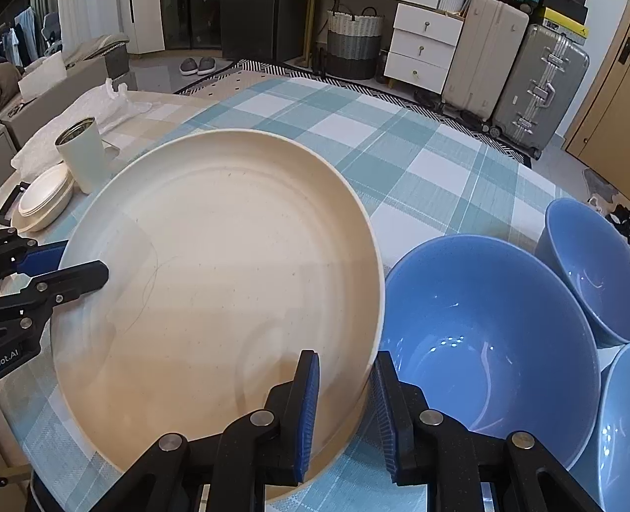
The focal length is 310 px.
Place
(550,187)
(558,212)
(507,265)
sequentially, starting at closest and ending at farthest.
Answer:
(507,265) < (558,212) < (550,187)

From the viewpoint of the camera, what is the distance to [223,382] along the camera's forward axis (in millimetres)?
138

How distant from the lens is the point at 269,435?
0.066m

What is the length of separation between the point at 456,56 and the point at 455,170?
1.528 metres

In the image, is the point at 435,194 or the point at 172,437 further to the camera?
the point at 435,194

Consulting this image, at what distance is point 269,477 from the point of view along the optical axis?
0.192ft

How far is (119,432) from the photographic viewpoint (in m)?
0.111

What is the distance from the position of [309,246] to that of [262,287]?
0.107 feet

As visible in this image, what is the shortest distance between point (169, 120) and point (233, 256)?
765 mm

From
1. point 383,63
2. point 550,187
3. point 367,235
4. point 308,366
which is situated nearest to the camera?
point 308,366

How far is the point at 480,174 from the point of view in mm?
427

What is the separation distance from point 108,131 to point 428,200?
34.33 inches

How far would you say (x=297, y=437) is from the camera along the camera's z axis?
66 millimetres

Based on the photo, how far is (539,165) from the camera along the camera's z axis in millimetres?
1458

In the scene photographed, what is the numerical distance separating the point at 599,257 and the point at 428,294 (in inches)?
11.11

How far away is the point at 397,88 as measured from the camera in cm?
181.8

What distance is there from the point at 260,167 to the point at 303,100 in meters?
0.445

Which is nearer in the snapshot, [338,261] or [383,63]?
[338,261]

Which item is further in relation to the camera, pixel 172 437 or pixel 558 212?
pixel 558 212

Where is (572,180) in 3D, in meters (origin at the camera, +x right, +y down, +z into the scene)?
(1.671, -0.561, 1.439)

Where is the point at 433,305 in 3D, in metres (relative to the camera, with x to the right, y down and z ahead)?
(0.094, 0.039, 0.228)

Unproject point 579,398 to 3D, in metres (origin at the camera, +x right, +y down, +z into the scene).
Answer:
(0.194, 0.101, 0.142)

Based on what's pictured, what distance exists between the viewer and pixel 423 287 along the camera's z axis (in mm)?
213
